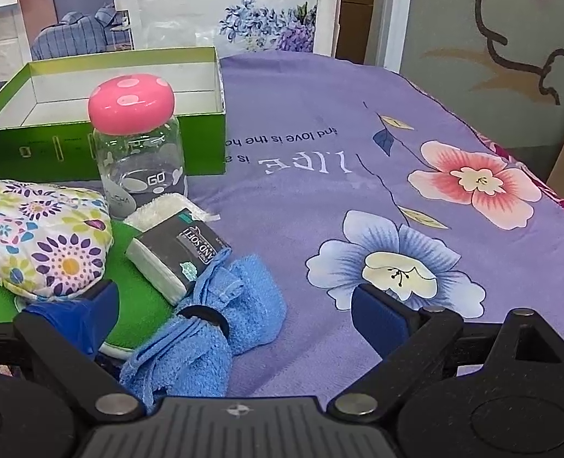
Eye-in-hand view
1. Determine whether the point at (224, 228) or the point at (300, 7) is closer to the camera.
The point at (224, 228) is the nearer one.
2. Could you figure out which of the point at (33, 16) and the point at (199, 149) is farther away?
The point at (33, 16) is more distant.
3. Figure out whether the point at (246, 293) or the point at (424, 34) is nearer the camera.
The point at (246, 293) is in front.
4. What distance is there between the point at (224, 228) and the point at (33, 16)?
~46.8 cm
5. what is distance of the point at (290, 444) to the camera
5.2 cm.
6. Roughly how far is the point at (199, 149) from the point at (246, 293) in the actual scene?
Estimated: 18.5 cm.
